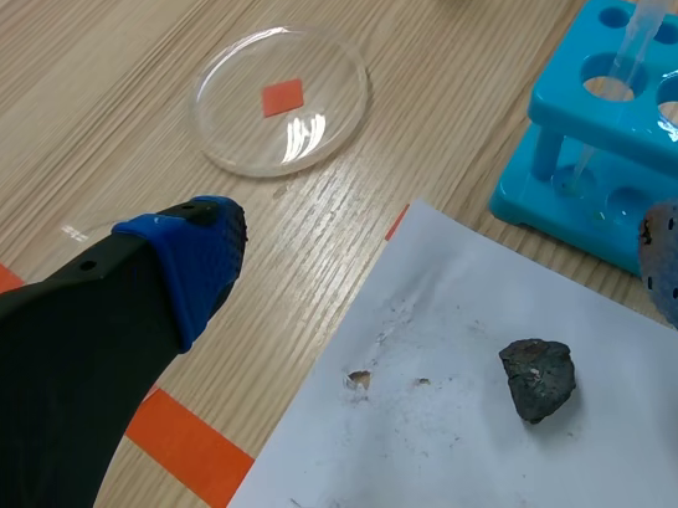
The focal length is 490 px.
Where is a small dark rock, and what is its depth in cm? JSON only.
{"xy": [538, 378], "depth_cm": 15.8}
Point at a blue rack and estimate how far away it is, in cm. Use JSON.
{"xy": [668, 148], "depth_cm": 12.7}
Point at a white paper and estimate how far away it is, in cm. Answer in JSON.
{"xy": [494, 445], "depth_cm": 16.6}
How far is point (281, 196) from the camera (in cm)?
22.3
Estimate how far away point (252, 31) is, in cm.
27.3
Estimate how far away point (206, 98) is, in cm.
25.4
